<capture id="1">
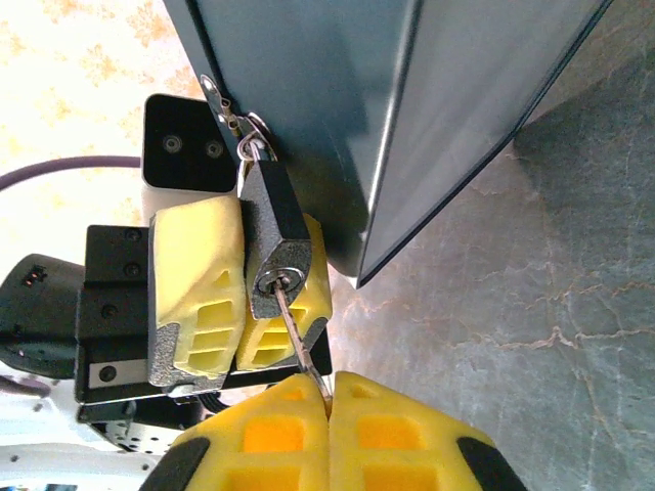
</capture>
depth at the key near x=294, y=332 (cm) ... 9.6
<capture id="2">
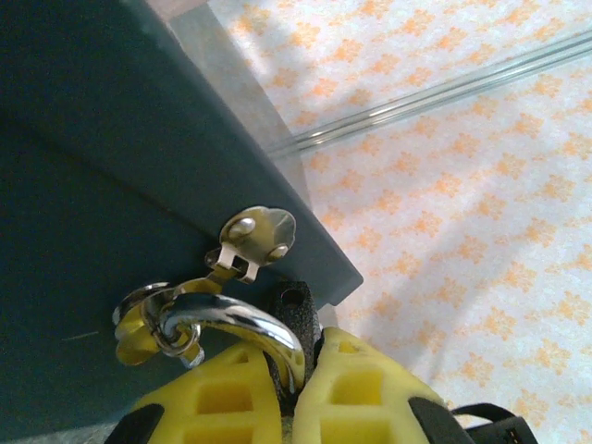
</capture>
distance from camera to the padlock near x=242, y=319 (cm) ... 6.8
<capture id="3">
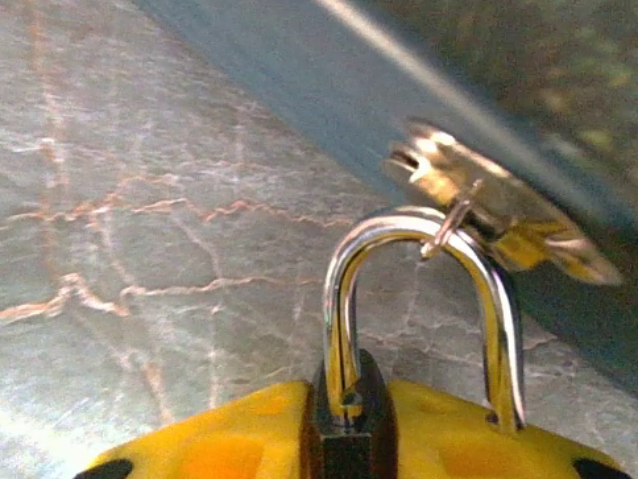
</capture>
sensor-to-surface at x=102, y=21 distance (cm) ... 10.7
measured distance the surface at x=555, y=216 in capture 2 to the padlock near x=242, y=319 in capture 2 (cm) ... 79.1
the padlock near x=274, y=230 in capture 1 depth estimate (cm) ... 9.1
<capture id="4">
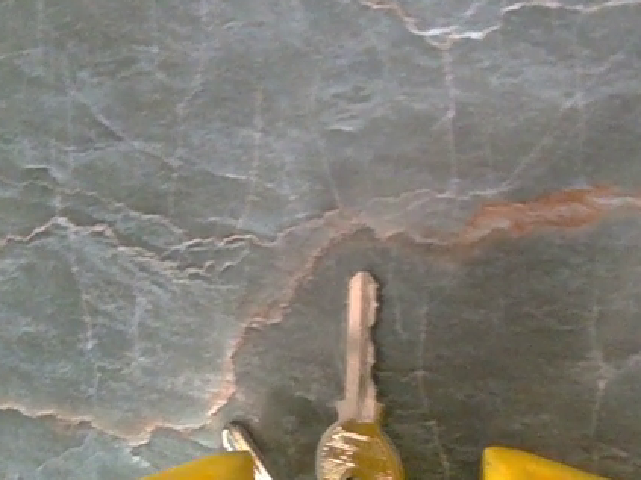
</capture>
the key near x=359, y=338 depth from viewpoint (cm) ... 9.6
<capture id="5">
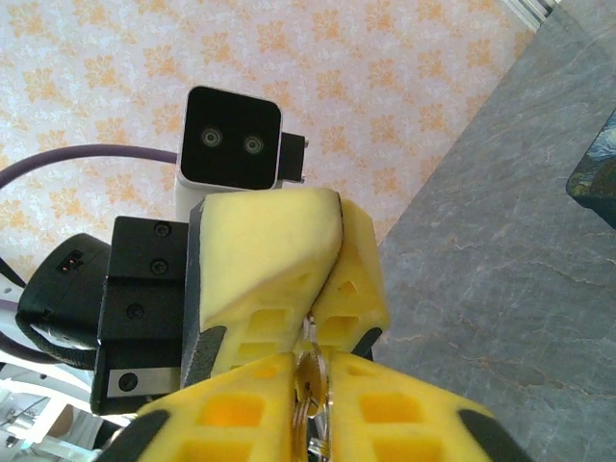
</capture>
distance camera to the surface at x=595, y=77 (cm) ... 41.5
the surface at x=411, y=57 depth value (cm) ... 66.4
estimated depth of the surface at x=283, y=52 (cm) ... 63.1
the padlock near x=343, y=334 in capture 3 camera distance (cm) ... 7.8
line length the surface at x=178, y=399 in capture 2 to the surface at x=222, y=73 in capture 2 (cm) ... 45.6
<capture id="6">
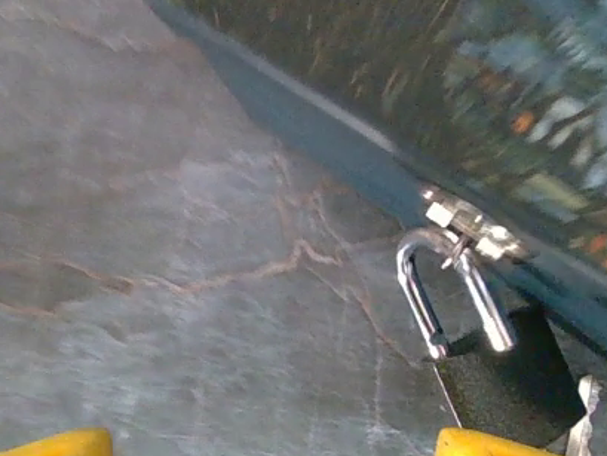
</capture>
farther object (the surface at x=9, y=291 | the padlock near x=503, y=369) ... surface at x=9, y=291
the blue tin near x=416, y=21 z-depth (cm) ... 9.5
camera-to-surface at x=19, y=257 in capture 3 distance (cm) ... 10.7
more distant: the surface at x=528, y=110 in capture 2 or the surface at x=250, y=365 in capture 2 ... surface at x=528, y=110 in capture 2
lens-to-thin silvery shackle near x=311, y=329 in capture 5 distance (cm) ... 9.1
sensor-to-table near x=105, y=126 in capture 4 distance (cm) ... 11.0
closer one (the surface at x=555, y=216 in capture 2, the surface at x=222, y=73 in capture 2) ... surface at x=222, y=73 in capture 2
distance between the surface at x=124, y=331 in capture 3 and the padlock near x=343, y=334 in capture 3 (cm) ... 5.2
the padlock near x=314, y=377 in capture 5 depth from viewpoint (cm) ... 9.2
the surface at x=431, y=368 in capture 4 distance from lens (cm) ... 9.3
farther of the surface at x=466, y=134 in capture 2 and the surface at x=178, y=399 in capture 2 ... surface at x=466, y=134 in capture 2
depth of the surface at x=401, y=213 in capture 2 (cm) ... 76.7
